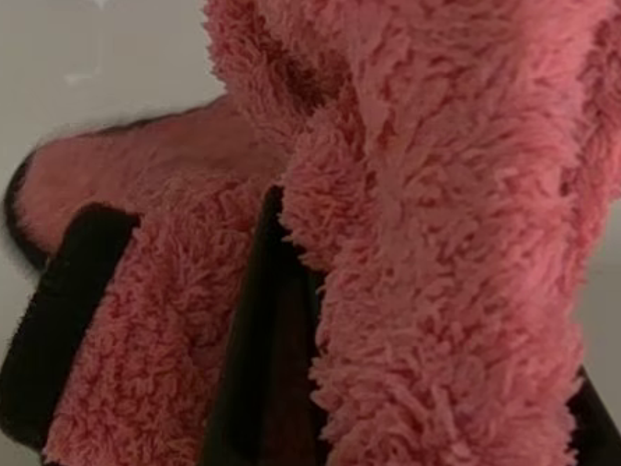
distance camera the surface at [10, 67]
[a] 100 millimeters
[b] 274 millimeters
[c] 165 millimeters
b
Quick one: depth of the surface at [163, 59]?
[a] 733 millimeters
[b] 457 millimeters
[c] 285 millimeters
c
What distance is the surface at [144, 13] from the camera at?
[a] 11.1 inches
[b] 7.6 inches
a
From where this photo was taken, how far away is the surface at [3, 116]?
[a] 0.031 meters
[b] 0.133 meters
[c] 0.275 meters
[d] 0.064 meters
c
